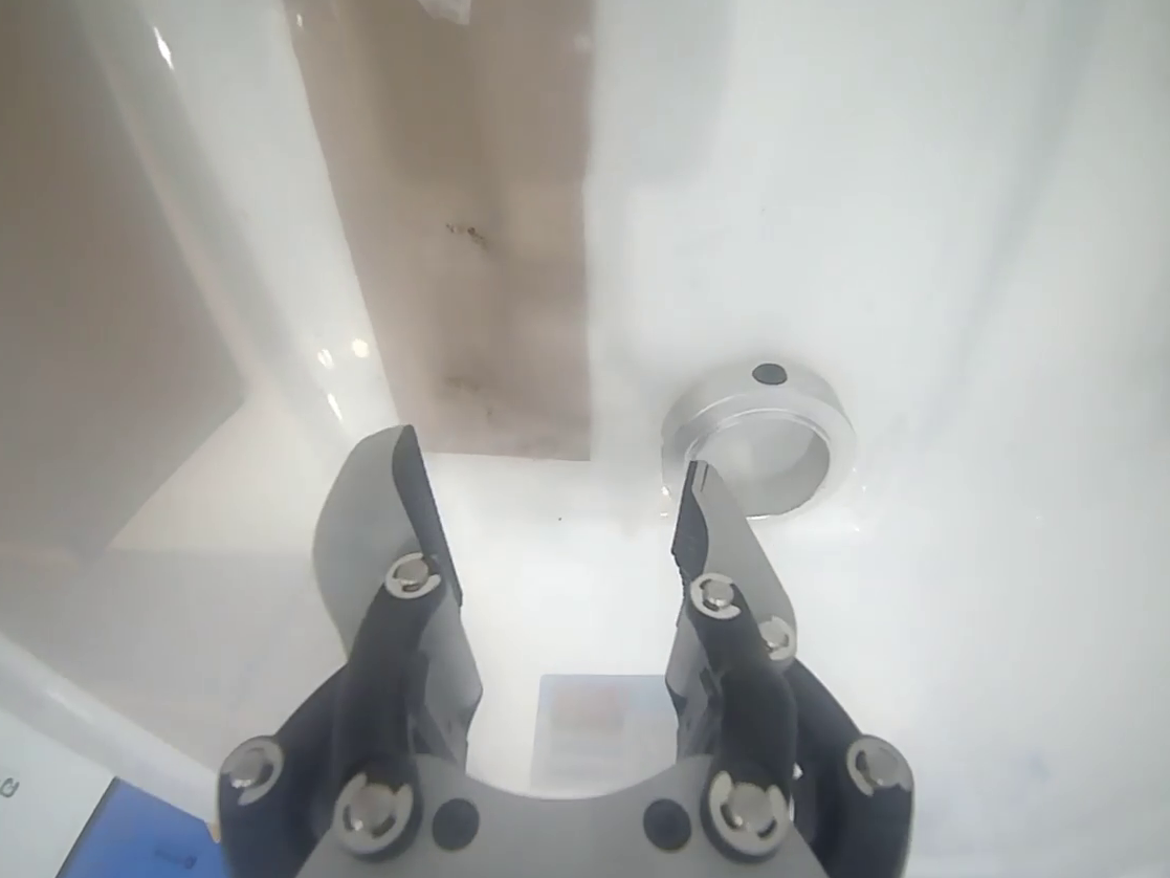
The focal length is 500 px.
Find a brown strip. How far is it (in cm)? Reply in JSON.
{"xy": [451, 136], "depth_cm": 10.1}
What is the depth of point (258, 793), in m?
0.066
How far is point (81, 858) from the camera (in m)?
2.420
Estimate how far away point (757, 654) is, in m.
0.080
